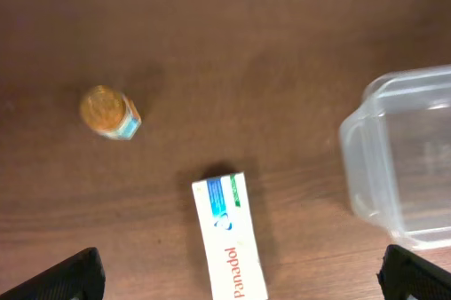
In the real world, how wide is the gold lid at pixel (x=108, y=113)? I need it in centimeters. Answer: Around 3.9 centimeters across.
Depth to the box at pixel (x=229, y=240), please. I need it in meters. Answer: About 0.269 meters.
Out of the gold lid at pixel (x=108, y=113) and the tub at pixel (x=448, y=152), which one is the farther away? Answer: The more distant is the tub.
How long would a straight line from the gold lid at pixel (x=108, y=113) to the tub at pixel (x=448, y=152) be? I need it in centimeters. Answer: Just about 35.2 centimeters.
